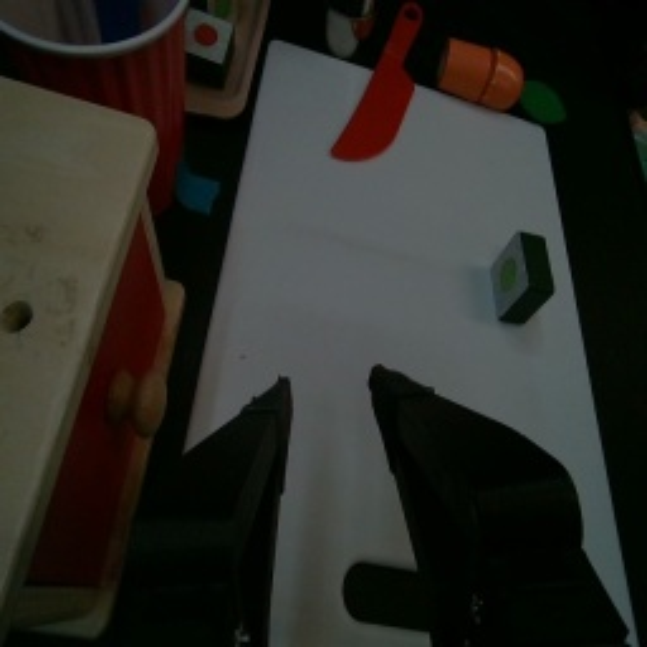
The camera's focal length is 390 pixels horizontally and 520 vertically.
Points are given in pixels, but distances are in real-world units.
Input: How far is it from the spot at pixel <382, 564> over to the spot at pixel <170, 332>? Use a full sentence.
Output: The segment joining the spot at pixel <382, 564> and the spot at pixel <170, 332> has a length of 15.6cm.
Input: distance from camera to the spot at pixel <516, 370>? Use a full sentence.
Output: In camera coordinates, the spot at pixel <516, 370> has a depth of 27.0cm.
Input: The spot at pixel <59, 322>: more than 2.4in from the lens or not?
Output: Yes.
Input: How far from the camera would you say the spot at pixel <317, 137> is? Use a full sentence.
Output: The spot at pixel <317, 137> is at a depth of 30.9cm.
